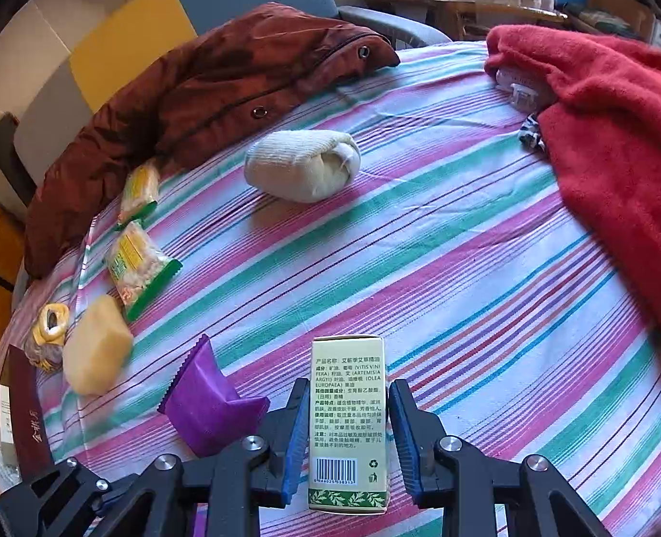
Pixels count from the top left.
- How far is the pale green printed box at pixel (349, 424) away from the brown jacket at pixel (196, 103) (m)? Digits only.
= 0.331
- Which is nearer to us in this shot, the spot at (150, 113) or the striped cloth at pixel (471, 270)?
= striped cloth at pixel (471, 270)
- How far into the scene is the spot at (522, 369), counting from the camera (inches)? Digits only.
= 4.4
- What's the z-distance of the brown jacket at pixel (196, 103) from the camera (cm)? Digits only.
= 26.2
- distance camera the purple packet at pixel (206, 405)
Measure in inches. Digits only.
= 4.7
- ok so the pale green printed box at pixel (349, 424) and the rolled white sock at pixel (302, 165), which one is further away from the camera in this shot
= rolled white sock
